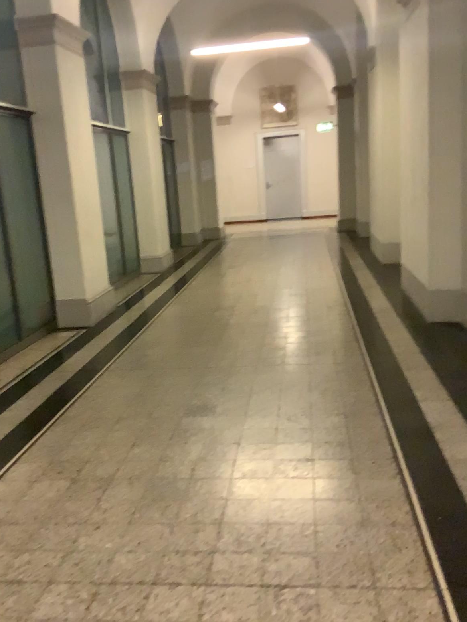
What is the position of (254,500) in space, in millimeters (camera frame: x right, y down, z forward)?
(94, 859, 2880)

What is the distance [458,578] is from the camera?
2266 millimetres

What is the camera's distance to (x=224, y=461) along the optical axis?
3.28m

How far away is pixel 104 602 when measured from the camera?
2259 millimetres

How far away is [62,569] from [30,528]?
0.39 m

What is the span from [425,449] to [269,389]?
4.17 ft

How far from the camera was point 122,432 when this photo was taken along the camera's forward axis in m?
3.75

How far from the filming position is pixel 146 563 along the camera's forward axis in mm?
2471

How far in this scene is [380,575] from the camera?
2.31m

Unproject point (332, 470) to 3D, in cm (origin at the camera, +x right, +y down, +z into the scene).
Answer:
(48, 78, 313)

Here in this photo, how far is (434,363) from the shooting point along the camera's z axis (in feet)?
15.0

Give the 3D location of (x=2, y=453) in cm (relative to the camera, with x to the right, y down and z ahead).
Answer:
(-130, 80, 355)

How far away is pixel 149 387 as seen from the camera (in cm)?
452

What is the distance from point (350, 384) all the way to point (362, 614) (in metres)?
2.28

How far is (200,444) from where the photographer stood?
11.5ft
